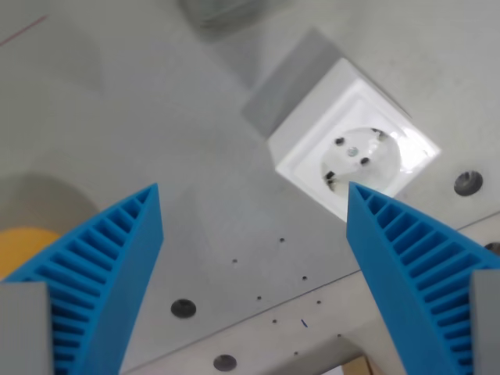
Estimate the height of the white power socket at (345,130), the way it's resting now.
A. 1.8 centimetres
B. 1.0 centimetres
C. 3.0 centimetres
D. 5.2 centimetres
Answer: D
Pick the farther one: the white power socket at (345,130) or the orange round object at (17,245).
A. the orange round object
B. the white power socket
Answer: A
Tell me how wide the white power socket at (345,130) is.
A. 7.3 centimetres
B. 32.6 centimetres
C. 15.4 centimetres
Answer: A
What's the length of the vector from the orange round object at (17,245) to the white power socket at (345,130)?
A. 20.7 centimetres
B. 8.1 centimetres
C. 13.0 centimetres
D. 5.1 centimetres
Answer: A
